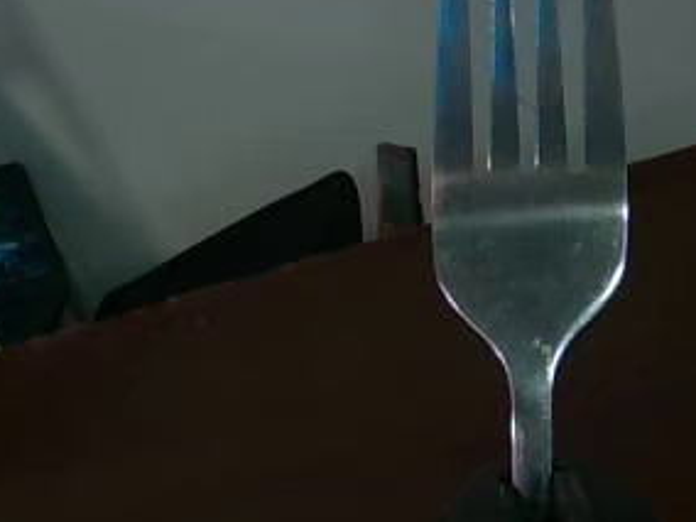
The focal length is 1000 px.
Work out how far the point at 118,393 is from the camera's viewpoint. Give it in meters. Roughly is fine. About 0.42 meters.
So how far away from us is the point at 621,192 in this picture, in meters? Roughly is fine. About 0.12 meters.
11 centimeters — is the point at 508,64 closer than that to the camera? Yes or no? No.
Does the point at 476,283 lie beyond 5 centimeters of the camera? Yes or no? Yes.
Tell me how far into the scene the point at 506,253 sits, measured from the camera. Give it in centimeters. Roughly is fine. About 11 centimeters.
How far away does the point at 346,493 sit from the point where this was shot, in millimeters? About 322 millimeters.
